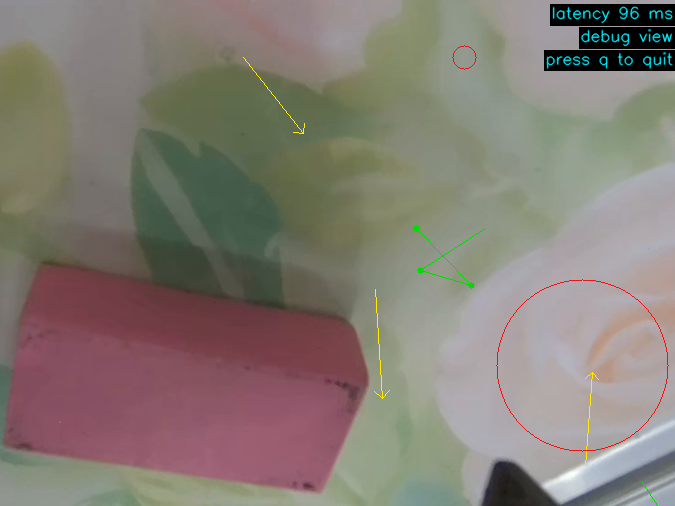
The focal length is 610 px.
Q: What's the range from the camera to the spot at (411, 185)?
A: Approximately 4.4 inches
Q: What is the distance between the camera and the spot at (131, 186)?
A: Approximately 3.9 inches
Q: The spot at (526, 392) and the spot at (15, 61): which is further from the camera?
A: The spot at (526, 392)
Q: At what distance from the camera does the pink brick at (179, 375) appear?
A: Approximately 4.1 inches
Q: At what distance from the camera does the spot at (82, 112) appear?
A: Approximately 3.6 inches
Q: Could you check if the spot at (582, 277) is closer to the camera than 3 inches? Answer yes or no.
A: No
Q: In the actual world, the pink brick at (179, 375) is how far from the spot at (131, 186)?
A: Approximately 1.2 inches
